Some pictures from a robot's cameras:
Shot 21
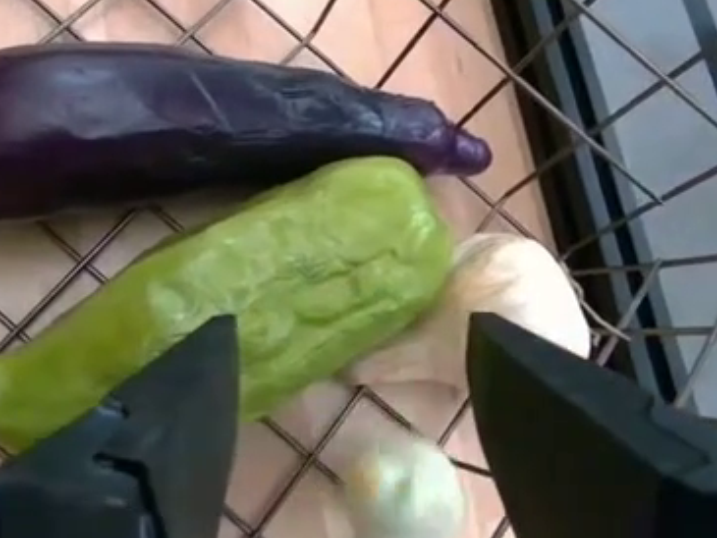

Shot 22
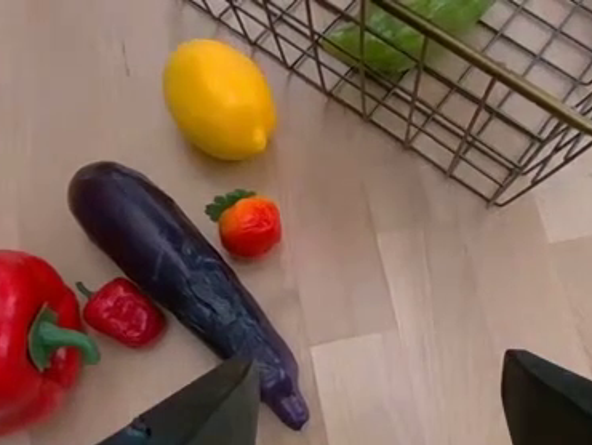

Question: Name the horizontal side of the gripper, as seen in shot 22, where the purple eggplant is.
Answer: left

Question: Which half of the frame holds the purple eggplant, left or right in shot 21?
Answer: left

